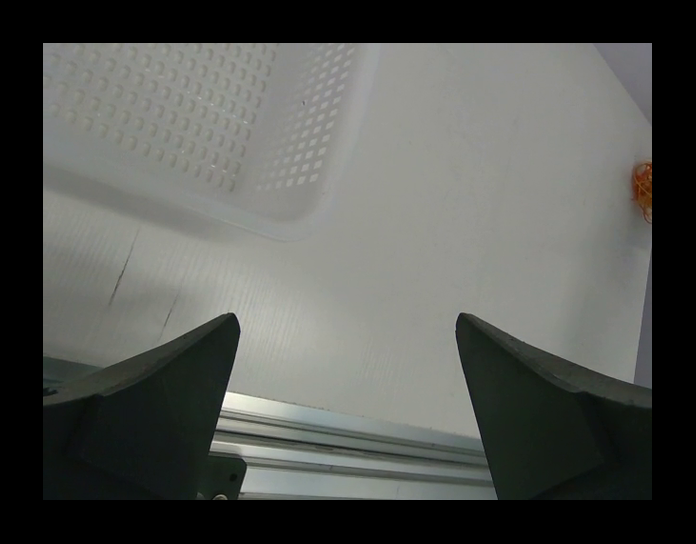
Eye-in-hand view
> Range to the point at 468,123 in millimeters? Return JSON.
{"answer_mm": 471}
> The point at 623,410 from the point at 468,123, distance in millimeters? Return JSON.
{"answer_mm": 478}
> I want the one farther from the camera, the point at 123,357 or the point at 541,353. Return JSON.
{"answer": "point at 123,357"}
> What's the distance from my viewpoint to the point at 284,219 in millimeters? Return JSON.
{"answer_mm": 236}
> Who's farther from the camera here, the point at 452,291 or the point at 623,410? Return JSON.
{"answer": "point at 452,291"}
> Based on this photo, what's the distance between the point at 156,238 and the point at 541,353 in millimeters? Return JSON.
{"answer_mm": 277}
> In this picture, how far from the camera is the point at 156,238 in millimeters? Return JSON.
{"answer_mm": 285}
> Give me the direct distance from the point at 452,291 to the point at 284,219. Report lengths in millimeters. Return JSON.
{"answer_mm": 279}
